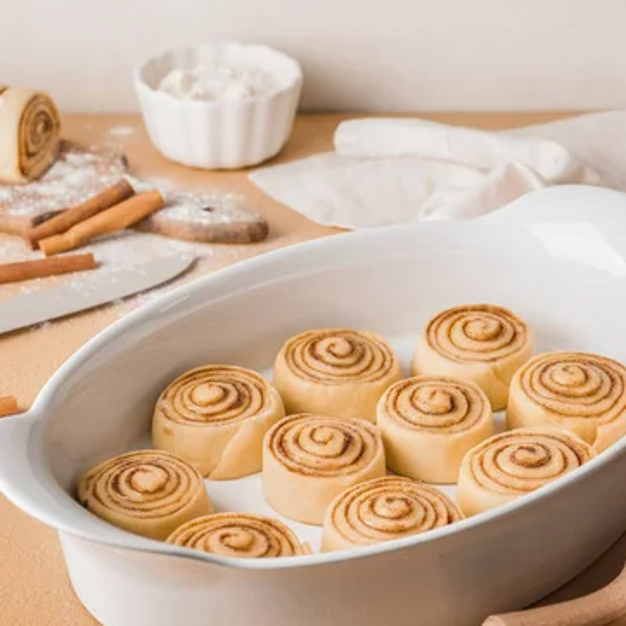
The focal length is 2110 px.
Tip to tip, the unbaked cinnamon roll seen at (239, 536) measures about 2.2 inches.
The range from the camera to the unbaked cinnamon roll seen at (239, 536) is 32.9 inches.
